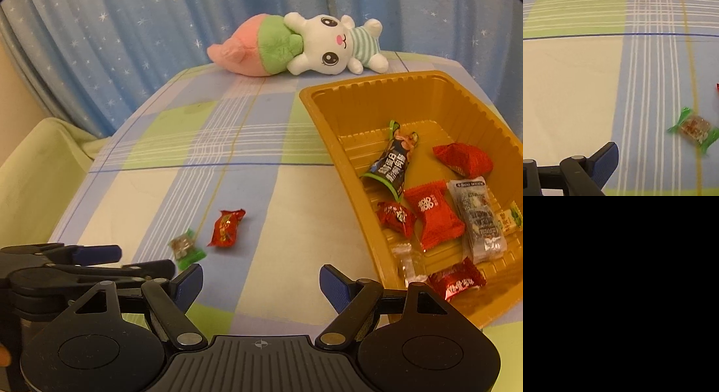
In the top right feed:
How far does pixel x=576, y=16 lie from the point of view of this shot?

11.8 inches

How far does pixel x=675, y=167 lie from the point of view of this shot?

7.2 inches

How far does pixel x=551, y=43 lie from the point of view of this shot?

10.9 inches

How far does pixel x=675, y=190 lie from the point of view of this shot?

6.8 inches

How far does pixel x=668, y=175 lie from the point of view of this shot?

7.1 inches

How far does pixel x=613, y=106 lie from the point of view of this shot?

8.7 inches

